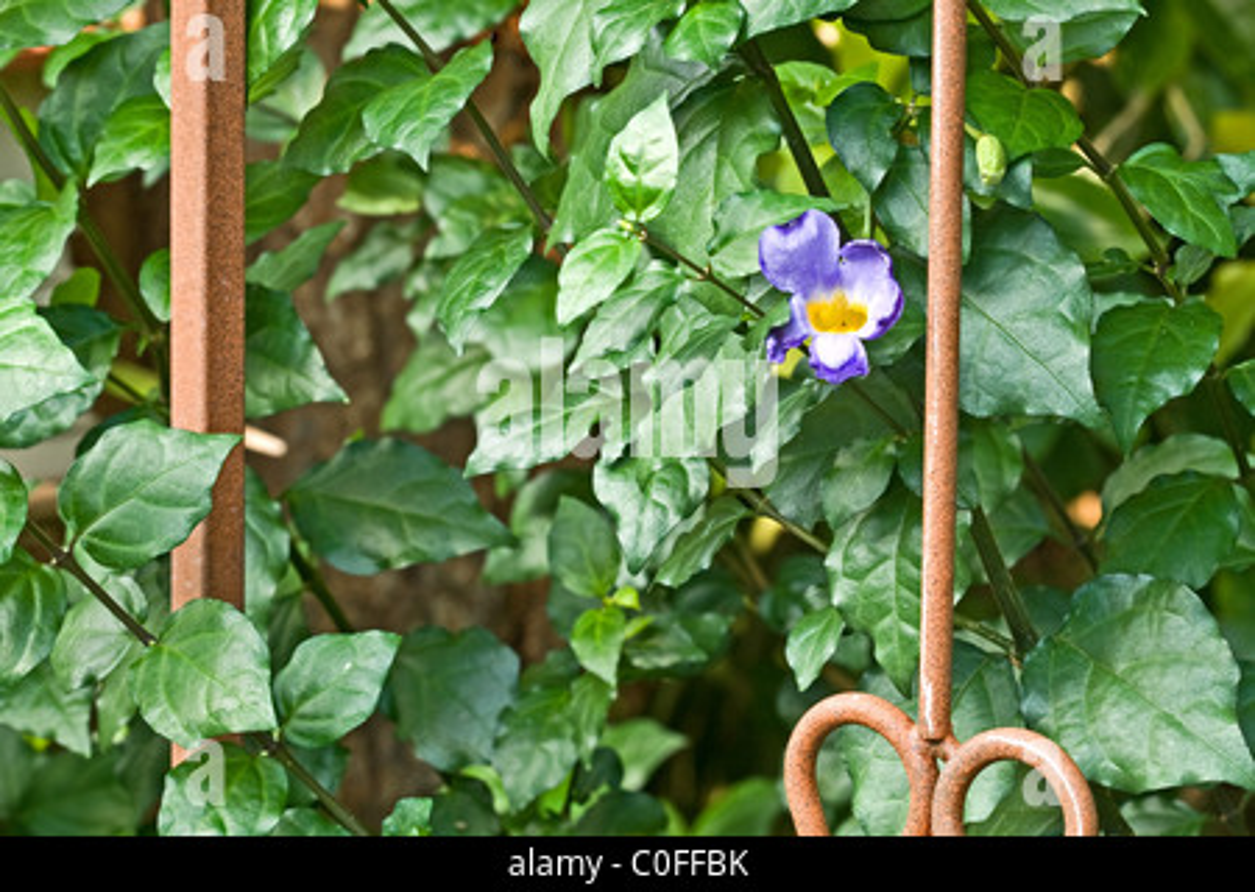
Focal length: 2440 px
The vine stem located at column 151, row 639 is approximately 0.3 centimeters in width.
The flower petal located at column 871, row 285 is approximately 1.5 centimeters in width.
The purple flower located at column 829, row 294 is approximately 4.0 centimeters in width.
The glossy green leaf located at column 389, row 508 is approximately 4.7 centimeters in width.
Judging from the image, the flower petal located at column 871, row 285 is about 2.7 centimeters long.
